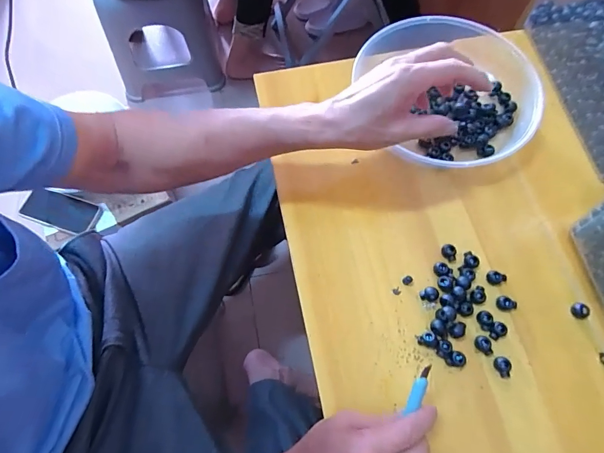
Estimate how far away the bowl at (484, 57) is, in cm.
48.0
